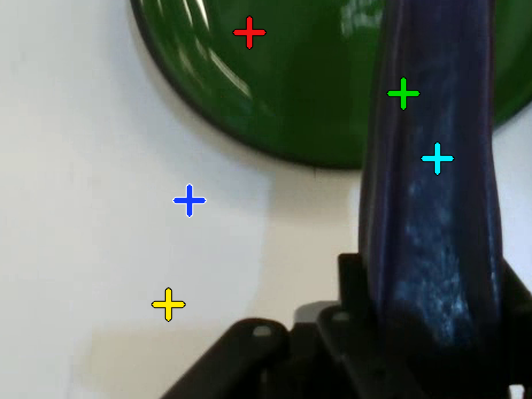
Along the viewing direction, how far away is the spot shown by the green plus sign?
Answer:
It's roughly 152 millimeters from the lens.
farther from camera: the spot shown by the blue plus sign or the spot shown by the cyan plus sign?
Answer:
The spot shown by the blue plus sign is the more distant one.
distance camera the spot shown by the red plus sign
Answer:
Somewhere near 358 millimeters.
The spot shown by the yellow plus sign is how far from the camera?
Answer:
Approximately 349 millimeters.
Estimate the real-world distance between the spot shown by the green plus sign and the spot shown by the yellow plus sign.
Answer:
The distance is about 225 millimeters.
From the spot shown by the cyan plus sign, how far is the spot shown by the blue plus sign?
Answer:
The distance is about 219 millimeters.
